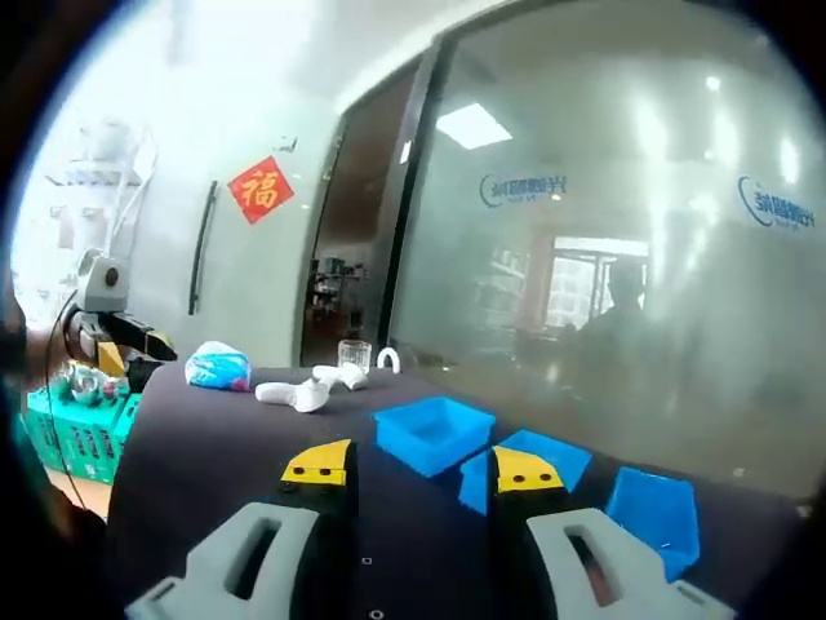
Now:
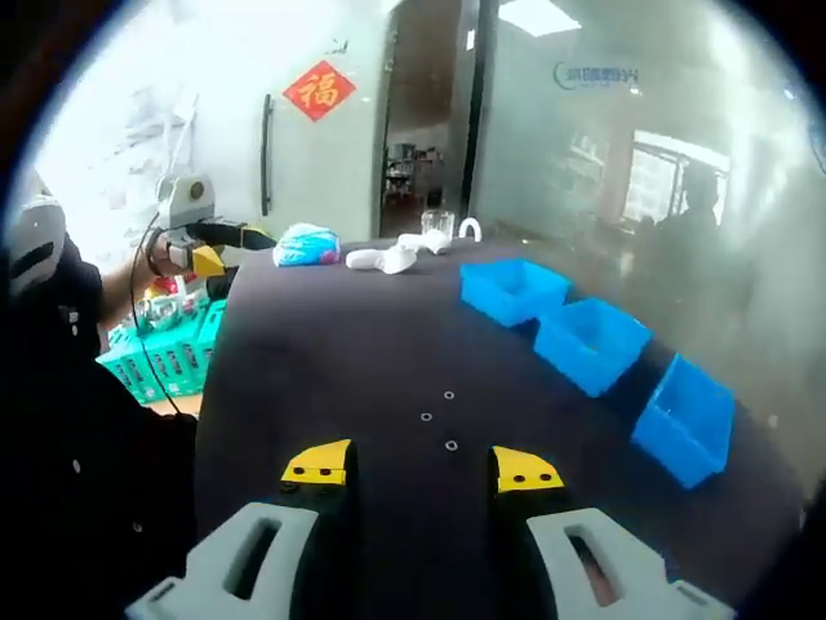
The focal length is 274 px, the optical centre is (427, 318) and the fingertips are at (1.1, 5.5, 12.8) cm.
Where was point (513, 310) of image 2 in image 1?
[433, 457]
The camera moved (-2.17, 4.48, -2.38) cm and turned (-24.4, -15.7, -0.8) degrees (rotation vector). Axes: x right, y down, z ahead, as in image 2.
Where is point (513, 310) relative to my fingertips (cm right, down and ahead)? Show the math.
In image 1: (433, 457)
Lens distortion: too large to triangulate
Depth by eye ~ 36.6 cm
Right of the camera ~ 11.8 cm
Down from the camera ~ -1.1 cm
From the fingertips = (right, down, depth) - fingertips = (11.8, -1.1, 36.6) - (1.1, 5.5, 12.8) = (10.7, -6.6, 23.8) cm
Between the fingers? no
